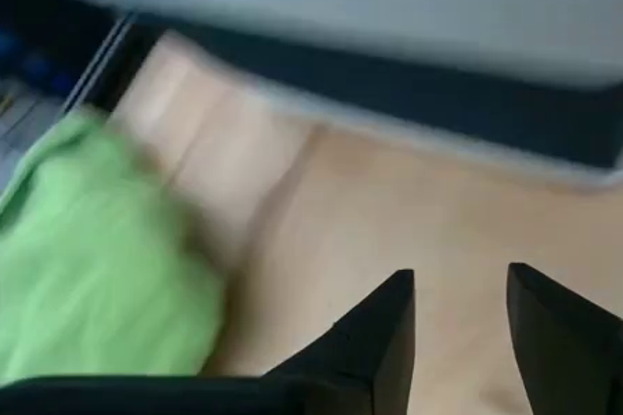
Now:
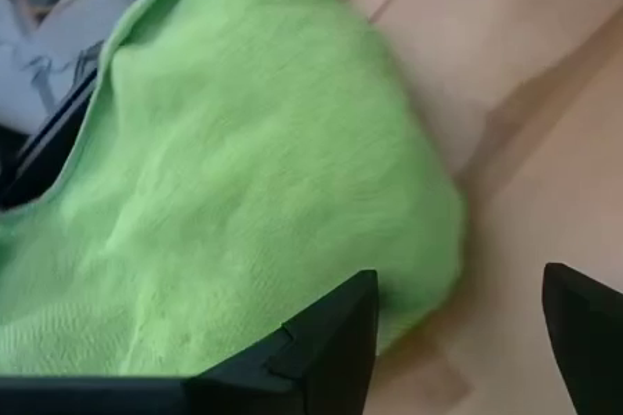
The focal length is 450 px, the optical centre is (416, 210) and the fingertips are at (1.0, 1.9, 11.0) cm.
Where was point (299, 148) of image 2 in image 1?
[111, 291]
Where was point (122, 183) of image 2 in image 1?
[9, 336]
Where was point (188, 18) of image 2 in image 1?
[34, 210]
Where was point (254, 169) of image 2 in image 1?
[88, 309]
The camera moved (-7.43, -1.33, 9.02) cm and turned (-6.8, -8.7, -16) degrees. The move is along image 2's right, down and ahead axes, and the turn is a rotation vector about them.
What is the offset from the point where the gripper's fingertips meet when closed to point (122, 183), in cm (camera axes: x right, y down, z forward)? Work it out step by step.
Match in image 1: (9, 336)
Lens distortion: too large to triangulate
Estimated depth ≈ 17.0 cm
Right of the camera = (x - centre x) · depth / focal length = (122 - 416) · 17.0 / 450 = -11.1 cm
Down from the camera = (y - centre y) · depth / focal length = (183 - 210) · 17.0 / 450 = -1.0 cm
Offset = (right, down, depth) - fingertips = (-11.1, -1.0, 17.0) - (1.0, 1.9, 11.0) = (-12.1, -2.9, 6.0) cm
Between the fingers? no
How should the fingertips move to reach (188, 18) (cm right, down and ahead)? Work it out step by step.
Match in image 1: (34, 210)
Lens distortion: too large to triangulate
Estimated depth ≈ 16.4 cm
Right of the camera = (x - centre x) · depth / focal length = (188 - 416) · 16.4 / 450 = -8.3 cm
Down from the camera = (y - centre y) · depth / focal length = (18 - 210) · 16.4 / 450 = -7.0 cm
Offset = (right, down, depth) - fingertips = (-8.3, -7.0, 16.4) - (1.0, 1.9, 11.0) = (-9.3, -8.9, 5.4) cm
Between the fingers? no
